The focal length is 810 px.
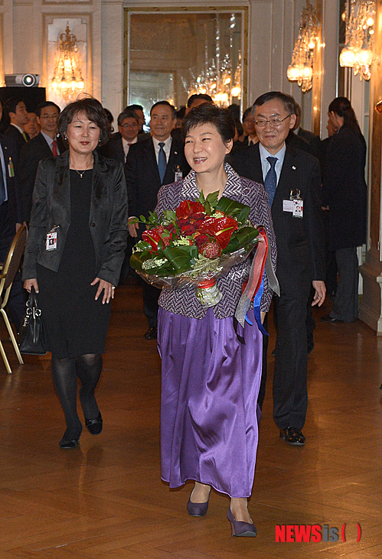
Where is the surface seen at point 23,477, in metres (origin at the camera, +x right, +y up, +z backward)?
(-0.82, -0.97, -3.94)

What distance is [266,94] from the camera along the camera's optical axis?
4305 millimetres

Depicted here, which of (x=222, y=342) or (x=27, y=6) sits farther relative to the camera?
(x=27, y=6)

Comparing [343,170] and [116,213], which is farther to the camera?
[343,170]

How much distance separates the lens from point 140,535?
3.25 metres

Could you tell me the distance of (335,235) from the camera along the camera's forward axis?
27.4 feet

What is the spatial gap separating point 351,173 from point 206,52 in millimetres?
6690

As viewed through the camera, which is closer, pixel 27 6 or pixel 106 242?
pixel 106 242

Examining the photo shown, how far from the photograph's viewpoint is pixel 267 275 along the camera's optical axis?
339 cm

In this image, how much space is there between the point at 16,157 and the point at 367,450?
4484mm

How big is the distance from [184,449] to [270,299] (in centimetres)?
73

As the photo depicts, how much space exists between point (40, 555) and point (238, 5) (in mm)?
12373

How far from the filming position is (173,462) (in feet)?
11.0

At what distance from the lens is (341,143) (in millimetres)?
8211

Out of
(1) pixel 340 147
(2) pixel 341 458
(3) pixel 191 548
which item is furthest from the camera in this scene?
(1) pixel 340 147

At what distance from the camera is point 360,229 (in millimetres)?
8359

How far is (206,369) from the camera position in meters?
3.28

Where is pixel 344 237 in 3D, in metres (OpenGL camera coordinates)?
(1.57, 0.43, -8.31)

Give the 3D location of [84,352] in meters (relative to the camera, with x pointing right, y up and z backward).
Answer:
(-0.57, -0.39, -4.31)

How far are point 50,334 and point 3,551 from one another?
1403 mm

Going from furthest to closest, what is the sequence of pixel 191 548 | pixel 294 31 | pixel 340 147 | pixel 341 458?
pixel 294 31, pixel 340 147, pixel 341 458, pixel 191 548

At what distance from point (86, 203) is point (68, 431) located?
4.11ft

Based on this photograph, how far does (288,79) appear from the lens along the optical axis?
1352cm
